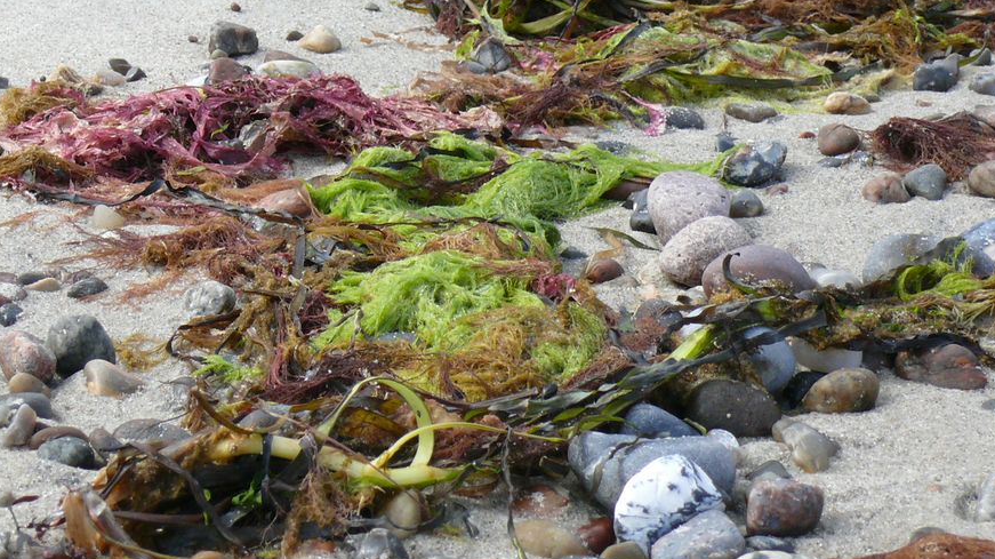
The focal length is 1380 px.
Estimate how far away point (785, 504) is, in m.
2.10
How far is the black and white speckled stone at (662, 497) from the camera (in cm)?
210.4
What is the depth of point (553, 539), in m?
2.10
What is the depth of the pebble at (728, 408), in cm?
241.8
